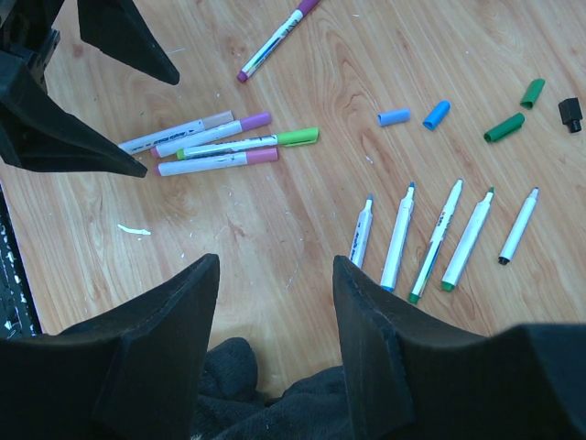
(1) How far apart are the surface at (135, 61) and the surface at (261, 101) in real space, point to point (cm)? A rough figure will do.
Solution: 13 cm.
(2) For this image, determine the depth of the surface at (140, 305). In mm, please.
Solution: 91 mm.
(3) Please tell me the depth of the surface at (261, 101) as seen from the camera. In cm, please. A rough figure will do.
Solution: 37 cm.
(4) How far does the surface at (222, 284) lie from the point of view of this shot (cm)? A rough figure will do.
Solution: 34 cm.
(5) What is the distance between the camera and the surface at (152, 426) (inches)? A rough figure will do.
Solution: 3 in.
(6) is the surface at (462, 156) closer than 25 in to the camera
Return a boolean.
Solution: True
